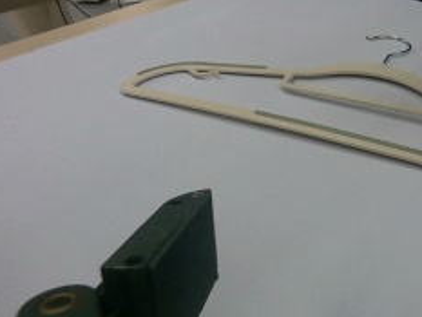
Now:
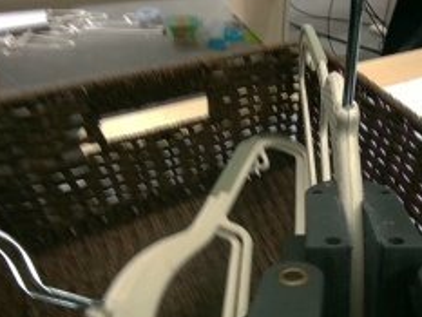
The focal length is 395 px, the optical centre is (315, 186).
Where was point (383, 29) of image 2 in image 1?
hidden
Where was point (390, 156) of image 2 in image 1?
out of view
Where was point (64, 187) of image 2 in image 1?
out of view
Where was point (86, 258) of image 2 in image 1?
out of view
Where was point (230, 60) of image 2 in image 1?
out of view
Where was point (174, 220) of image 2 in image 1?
out of view
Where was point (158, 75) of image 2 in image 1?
out of view
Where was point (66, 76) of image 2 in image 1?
out of view
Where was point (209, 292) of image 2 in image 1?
out of view
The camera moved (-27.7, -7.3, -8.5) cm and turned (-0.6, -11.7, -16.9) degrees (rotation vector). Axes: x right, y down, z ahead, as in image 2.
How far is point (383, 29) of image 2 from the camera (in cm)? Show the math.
Match in image 1: hidden, so can't triangulate
Depth ≈ 210.6 cm
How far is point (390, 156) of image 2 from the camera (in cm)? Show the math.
Match in image 1: out of view, so can't triangulate
Depth ≈ 28.7 cm
